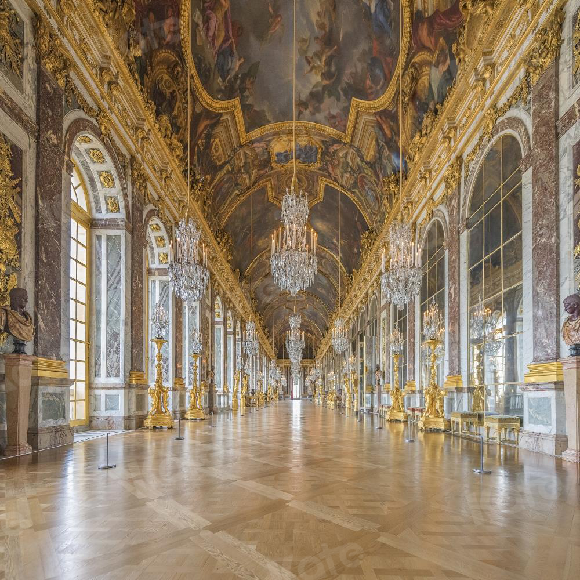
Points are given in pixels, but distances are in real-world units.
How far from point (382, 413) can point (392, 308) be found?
410 cm

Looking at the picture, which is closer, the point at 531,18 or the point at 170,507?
the point at 170,507

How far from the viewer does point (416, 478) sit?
5.04 m

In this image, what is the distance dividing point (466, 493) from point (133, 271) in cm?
903

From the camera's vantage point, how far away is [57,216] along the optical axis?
7.64 metres

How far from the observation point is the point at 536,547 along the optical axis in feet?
9.48

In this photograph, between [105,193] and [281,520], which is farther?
[105,193]

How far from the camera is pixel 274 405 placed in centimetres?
3522

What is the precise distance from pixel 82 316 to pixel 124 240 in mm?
1920

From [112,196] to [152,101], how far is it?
2.89 m

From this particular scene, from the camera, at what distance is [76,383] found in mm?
9977

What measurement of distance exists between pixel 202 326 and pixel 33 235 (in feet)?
39.3

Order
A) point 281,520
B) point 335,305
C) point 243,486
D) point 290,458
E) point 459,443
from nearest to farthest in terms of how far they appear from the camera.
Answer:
point 281,520
point 243,486
point 290,458
point 459,443
point 335,305

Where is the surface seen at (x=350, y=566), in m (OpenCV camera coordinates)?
(0.32, 1.48, 2.60)

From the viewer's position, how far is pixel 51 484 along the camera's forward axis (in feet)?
14.9

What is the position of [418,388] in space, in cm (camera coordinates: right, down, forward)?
(381, 293, 1438)

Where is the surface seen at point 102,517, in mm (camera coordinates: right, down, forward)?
(-1345, 1632, 3488)

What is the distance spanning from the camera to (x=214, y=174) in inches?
748

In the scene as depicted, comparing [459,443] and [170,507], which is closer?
[170,507]

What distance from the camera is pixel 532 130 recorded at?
770cm

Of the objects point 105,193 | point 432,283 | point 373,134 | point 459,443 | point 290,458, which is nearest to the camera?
point 290,458

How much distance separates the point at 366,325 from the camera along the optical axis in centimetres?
2573

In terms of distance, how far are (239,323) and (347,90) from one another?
763 inches
